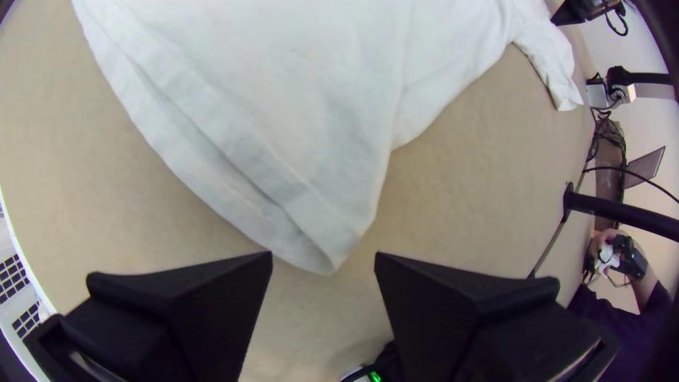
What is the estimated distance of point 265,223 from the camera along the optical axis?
0.142 meters

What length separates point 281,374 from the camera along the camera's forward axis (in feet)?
0.530

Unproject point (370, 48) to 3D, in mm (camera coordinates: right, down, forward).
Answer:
(32, -98, 139)

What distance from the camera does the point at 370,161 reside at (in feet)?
0.494

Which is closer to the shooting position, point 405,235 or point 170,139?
point 170,139

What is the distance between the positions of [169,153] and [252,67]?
7.0 cm

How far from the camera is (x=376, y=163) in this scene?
152 mm

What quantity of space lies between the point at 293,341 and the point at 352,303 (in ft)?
0.174

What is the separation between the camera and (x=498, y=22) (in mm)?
163

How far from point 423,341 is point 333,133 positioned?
118mm

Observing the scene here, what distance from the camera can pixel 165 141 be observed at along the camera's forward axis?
0.120m

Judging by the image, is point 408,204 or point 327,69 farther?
point 408,204

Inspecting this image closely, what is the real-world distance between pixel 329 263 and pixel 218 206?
0.078m

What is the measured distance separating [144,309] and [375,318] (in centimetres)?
17.2

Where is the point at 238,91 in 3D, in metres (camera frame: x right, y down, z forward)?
(-0.049, -0.060, 0.126)

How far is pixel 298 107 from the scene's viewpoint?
5.34 inches

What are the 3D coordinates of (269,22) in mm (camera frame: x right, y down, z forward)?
(-33, -108, 122)

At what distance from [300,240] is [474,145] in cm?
15.6

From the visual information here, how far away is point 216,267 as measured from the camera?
0.232 ft

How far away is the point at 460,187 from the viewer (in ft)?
0.561

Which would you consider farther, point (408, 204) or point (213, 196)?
point (408, 204)
